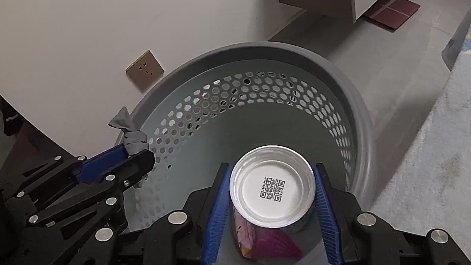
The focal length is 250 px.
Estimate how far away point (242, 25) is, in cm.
79.3
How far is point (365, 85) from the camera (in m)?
0.768
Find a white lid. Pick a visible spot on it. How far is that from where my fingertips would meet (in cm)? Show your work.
Where the fingertips would meet: pixel (273, 183), depth ≈ 12.9 cm
White lid: pixel (271, 181), depth ≈ 12.3 cm
Ahead = object depth - fingertip depth = 12.3 - 12.9 = -0.6 cm
Right of the fingertips ≈ -0.1 cm
Down from the fingertips ≈ -0.3 cm
Total distance = √(ahead² + right² + down²) = √((-0.6)² + (-0.1)² + (-0.3)²) = 0.7 cm
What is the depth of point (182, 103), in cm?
30.4
